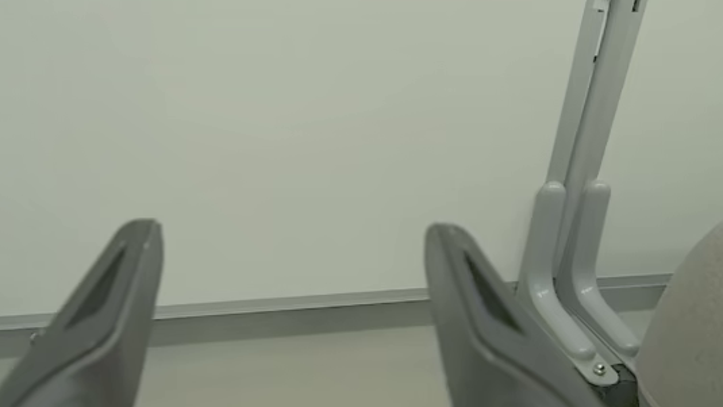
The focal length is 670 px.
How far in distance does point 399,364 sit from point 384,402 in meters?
0.080

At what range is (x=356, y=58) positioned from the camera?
76.4cm

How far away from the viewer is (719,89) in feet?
3.032

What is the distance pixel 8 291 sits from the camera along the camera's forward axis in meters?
0.758

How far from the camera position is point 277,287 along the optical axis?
2.846 feet

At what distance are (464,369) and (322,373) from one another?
80.2 centimetres

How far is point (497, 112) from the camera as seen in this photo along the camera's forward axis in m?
0.849

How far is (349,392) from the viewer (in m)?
0.845

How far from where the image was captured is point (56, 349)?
78 millimetres

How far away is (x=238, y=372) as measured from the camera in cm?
85.2

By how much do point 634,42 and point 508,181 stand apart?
224mm

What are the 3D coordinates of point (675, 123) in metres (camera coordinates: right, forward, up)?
(0.410, 0.930, 0.105)

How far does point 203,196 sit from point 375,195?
0.710 feet

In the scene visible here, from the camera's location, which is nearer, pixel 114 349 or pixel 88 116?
pixel 114 349

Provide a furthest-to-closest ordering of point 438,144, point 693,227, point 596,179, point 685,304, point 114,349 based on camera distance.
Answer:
point 693,227 > point 596,179 > point 438,144 > point 685,304 > point 114,349

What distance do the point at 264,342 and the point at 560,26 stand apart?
0.553 meters

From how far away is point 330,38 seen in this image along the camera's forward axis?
0.745 m

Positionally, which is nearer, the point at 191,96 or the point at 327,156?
the point at 191,96

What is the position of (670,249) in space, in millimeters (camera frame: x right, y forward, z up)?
(448, 1028, -68)

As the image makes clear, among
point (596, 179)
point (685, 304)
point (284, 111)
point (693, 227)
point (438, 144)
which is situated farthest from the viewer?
point (693, 227)

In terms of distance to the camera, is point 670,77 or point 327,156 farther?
point 670,77

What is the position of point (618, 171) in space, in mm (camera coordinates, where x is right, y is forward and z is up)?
(341, 940, 43)

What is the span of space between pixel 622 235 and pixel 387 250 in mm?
349
